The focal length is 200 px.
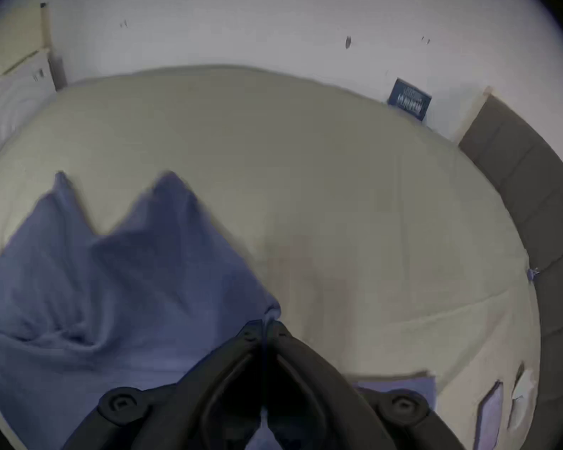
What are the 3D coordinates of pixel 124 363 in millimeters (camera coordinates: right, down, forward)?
(-144, 128, 117)

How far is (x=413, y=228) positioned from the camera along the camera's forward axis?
22.8 cm

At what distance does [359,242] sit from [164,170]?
9.27 inches

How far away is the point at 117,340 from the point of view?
126mm

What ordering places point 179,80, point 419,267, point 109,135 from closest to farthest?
point 419,267, point 109,135, point 179,80

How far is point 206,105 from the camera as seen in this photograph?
12.99 inches

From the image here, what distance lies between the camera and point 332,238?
0.196 metres

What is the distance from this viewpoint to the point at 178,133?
258mm

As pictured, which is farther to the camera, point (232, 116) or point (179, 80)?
point (179, 80)

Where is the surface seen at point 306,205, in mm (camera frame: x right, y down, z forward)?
(26, -21, 214)

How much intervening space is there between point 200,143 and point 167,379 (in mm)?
279

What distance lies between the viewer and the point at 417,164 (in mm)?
341

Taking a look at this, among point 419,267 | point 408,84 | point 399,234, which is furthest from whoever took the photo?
point 408,84

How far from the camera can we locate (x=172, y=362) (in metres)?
0.128

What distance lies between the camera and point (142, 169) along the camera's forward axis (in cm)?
20.4

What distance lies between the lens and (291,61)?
591mm

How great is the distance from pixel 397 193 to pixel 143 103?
0.526 meters

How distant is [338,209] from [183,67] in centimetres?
82.7

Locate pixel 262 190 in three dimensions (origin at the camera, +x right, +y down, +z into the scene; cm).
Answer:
(-2.0, -3.8, 21.6)

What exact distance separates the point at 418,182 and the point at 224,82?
1.688 feet

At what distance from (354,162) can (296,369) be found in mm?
287

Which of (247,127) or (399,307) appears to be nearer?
(399,307)

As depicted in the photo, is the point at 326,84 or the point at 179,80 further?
the point at 326,84
